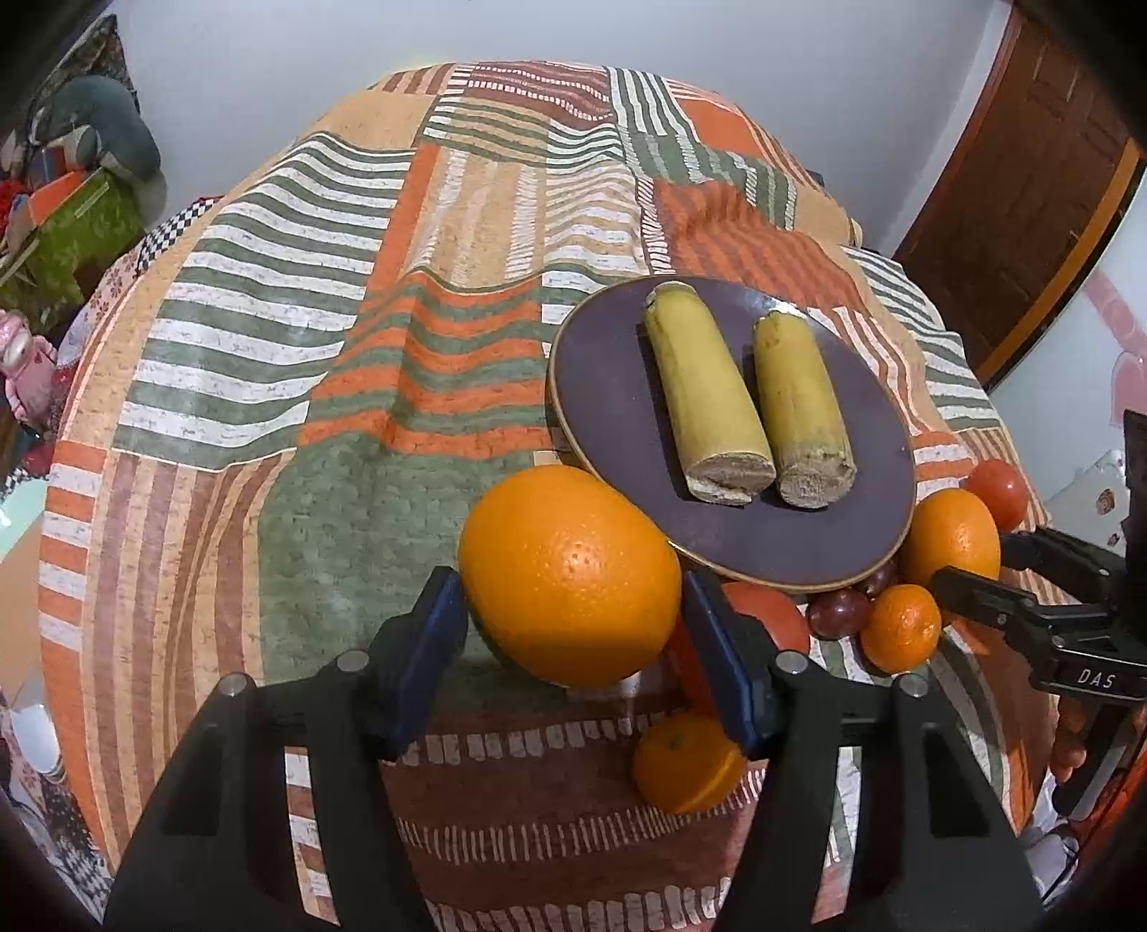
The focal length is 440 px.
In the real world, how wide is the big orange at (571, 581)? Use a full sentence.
The big orange at (571, 581) has a width of 6.1 centimeters.
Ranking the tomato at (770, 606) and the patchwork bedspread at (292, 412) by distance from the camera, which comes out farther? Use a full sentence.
Of the tomato at (770, 606) and the patchwork bedspread at (292, 412), the more remote from the camera is the patchwork bedspread.
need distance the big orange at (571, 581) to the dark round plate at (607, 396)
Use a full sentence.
The Euclidean distance from the big orange at (571, 581) to the dark round plate at (607, 396) measures 10.4 centimeters.
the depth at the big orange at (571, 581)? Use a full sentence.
From the viewpoint of this photo, the big orange at (571, 581) is 9.3 centimeters away.
